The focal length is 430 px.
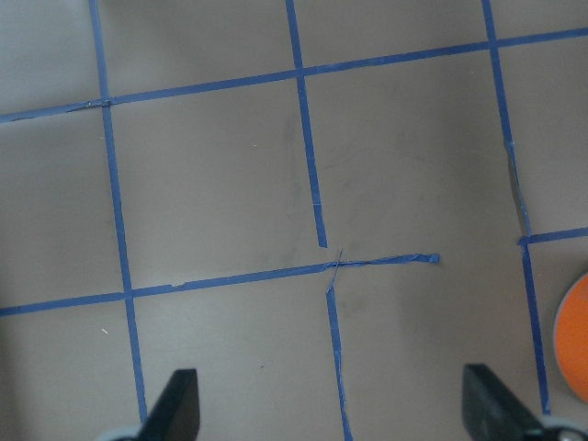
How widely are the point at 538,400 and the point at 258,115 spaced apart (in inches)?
18.77

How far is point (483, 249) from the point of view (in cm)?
50.8

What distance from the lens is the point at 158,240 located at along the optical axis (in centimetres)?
52.1

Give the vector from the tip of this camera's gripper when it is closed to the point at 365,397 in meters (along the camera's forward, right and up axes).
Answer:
(0.350, 0.072, -0.152)

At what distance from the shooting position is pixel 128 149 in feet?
1.716

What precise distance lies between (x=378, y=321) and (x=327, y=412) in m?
0.125

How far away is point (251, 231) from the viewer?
20.36 inches

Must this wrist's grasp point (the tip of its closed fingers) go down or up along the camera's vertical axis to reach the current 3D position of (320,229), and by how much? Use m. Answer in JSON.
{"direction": "up", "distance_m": 0.049}

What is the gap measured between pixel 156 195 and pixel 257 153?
0.438ft

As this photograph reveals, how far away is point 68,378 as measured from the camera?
0.523 metres

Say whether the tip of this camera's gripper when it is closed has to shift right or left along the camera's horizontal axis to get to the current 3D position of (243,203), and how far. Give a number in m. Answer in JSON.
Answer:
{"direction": "left", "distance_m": 0.075}

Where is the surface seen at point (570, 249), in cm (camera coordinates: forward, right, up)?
(50.4, 32.6, -3.2)

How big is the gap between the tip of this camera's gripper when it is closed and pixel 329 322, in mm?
359

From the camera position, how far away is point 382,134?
51.3 centimetres

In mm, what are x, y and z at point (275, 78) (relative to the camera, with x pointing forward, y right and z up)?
(518, -24, 174)

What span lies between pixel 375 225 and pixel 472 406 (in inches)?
15.01

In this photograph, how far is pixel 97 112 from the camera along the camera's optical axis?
52.5cm

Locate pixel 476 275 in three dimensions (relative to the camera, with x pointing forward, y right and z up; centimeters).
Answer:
(50.7, 21.6, -6.3)

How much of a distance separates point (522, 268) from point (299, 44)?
1.244 feet

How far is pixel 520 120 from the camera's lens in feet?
1.666

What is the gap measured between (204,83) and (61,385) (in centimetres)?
41.1

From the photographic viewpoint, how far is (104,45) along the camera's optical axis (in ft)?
1.724
